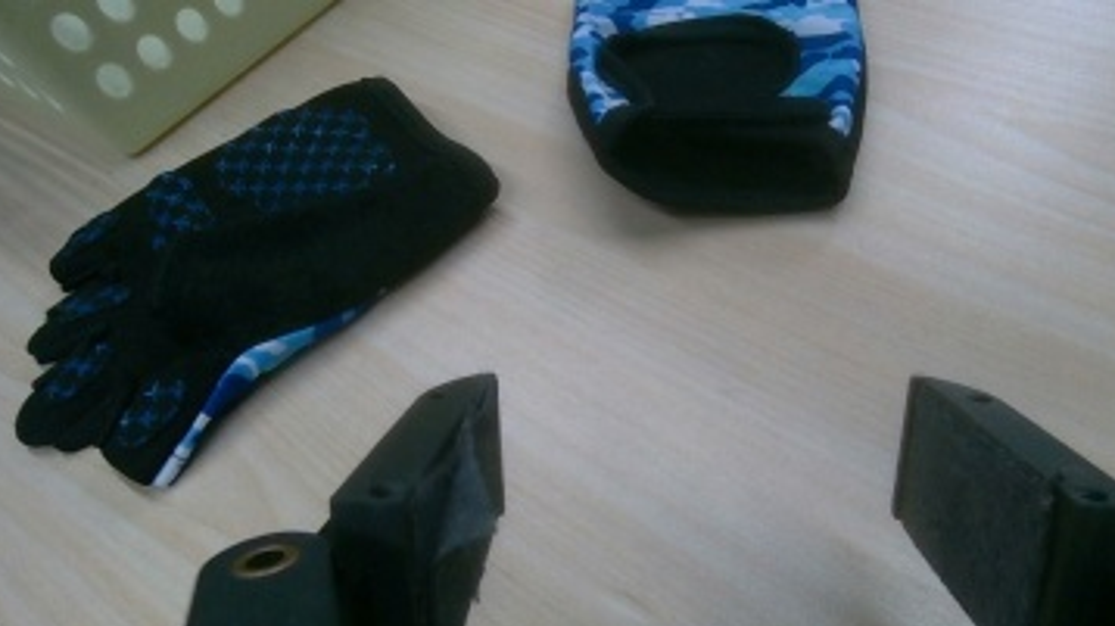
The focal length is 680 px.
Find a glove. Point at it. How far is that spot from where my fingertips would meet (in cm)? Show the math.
Where the fingertips would meet: at (690, 413), depth ≈ 11.2 cm
Glove: at (269, 238), depth ≈ 17.5 cm
Forward = object depth − fingertip depth = 17.5 − 11.2 = 6.3 cm
Right of the fingertips ≈ -10.5 cm
Down from the fingertips ≈ -4.2 cm
Distance = √(forward² + right² + down²) = √(6.3² + (-10.5)² + (-4.2)²) = 12.9 cm
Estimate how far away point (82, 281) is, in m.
0.187
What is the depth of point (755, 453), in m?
0.143
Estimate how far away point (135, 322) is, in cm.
17.6
